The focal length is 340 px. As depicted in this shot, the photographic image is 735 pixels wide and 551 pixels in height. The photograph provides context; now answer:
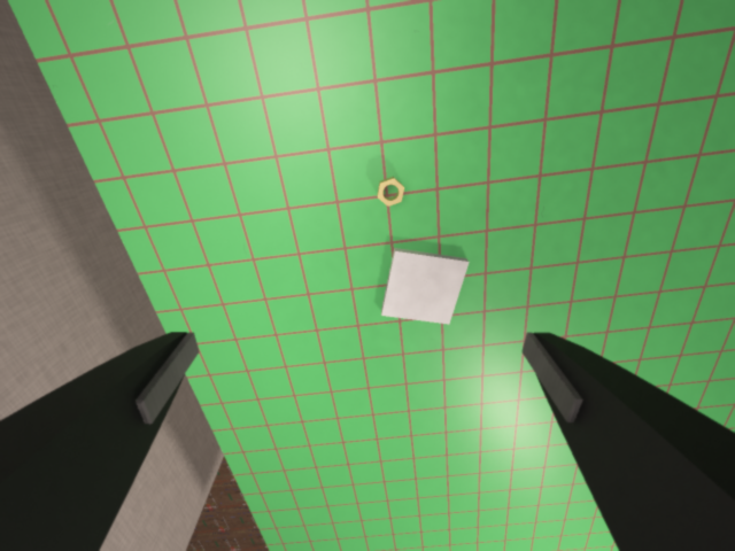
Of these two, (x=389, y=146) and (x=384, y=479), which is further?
(x=384, y=479)

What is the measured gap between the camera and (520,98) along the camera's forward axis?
247mm

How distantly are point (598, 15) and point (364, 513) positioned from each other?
1.929 feet

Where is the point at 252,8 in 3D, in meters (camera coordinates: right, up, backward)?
(-0.076, 0.176, -0.222)

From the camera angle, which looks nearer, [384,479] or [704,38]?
[704,38]

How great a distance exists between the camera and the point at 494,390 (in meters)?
0.37

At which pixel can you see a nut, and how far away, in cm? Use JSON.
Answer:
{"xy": [396, 196], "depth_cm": 27.1}

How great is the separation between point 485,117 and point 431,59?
57 mm

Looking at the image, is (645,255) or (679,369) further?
(679,369)

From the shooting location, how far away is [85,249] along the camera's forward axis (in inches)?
22.52

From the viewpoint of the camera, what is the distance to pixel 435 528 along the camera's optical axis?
491 millimetres

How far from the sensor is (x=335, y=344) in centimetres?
34.4

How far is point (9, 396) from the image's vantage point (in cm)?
43.4

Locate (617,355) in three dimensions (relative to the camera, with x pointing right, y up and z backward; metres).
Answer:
(0.262, -0.084, -0.354)

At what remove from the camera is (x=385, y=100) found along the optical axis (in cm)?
24.7

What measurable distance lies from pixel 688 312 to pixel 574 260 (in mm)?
140

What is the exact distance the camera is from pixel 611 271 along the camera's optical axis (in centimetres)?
31.0

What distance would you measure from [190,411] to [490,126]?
0.87m

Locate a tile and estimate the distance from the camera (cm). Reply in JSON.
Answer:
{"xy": [423, 286], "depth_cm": 30.6}
